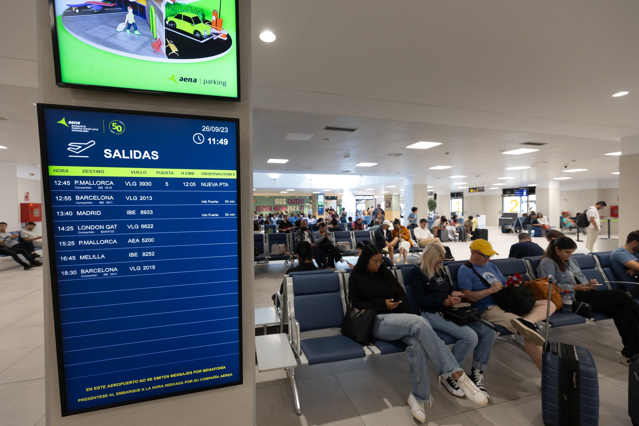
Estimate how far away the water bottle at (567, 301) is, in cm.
342.6
